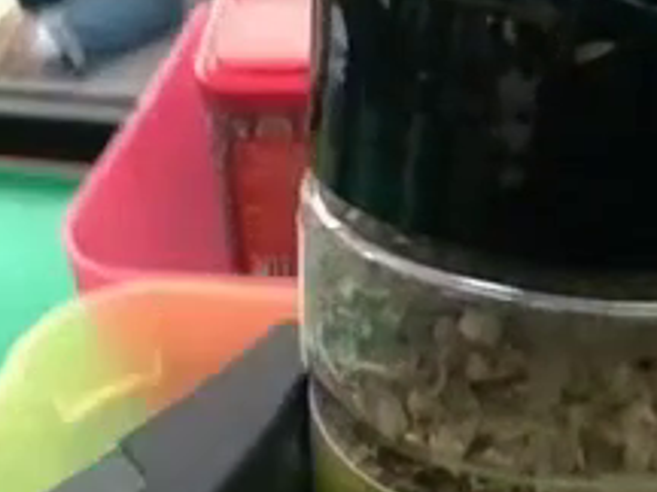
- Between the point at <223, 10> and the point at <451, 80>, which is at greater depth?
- The point at <223, 10>
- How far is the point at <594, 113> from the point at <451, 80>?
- Approximately 1.0 cm
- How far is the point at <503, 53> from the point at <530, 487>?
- Approximately 3.2 cm
